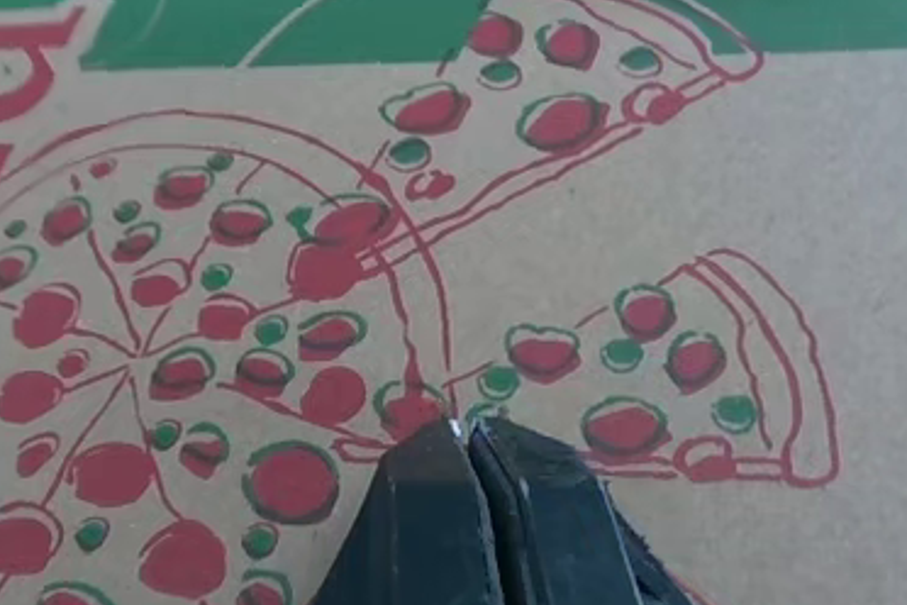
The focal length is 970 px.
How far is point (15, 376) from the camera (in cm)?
12.7
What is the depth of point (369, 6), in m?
0.154
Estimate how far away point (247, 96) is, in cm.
14.8
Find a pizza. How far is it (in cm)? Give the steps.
Location: (691, 376)
Opposite edges: (497, 355), (823, 371)
Apparent size = sqrt((823 - 497)**2 + (371 - 355)**2) = 326 px
Physical size ~ 3.7 cm
Distance = focal length * physical size / apparent size = 970 * 3.7 / 326 = 11.0 cm
